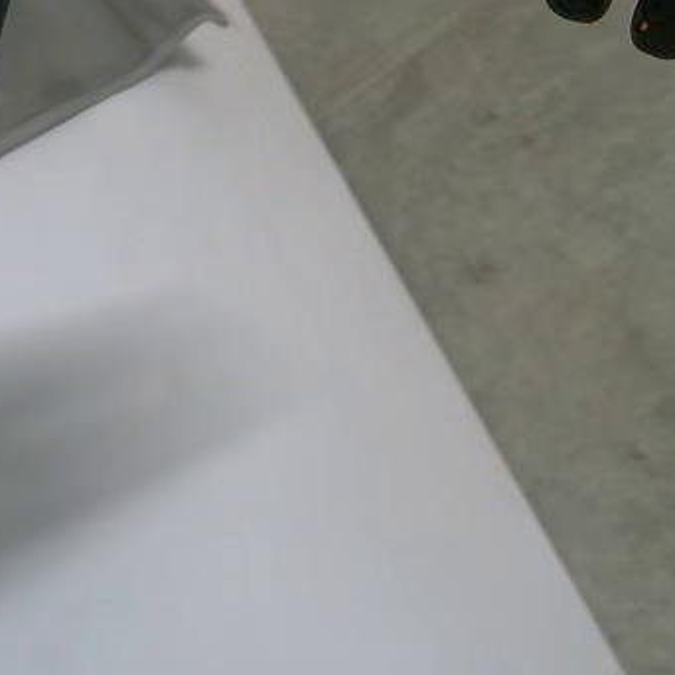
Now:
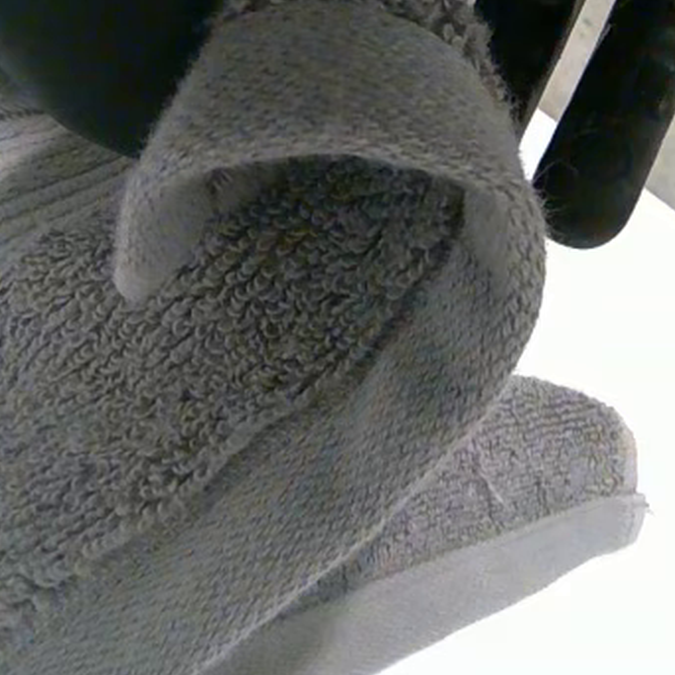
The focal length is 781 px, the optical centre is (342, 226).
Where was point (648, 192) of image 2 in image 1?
[534, 524]
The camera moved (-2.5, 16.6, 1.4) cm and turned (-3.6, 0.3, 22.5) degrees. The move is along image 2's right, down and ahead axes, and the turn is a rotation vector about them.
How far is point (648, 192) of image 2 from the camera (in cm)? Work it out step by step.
Same point in image 1: (534, 524)
Lens distortion: small
Corrected for the turn = (534, 524) rotated by (3.6, -0.3, -22.5) degrees = (614, 377)
Shift in y = 377 - 192 = 185 px
Pixels from centre = 377 - 226 = 151 px
Depth = (focal length × move down - pixels from centre × move ahead) / shift = (781 × 16.6 - 151 × 1.4) / 185 = (12964.6 - 211.4) / 185 = 12753.2 / 185 = 68.9 cm
